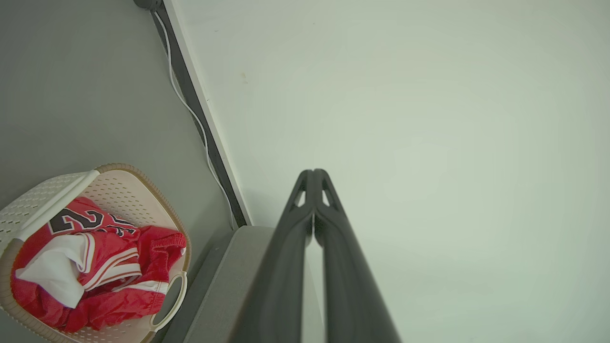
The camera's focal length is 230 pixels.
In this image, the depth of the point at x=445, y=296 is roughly 104.6 cm.
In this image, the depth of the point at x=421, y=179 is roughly 69.8 cm.
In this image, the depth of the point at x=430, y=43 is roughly 47.5 cm.
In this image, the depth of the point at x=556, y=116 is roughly 52.0 cm.
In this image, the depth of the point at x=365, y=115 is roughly 60.0 cm.
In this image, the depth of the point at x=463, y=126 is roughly 57.5 cm.
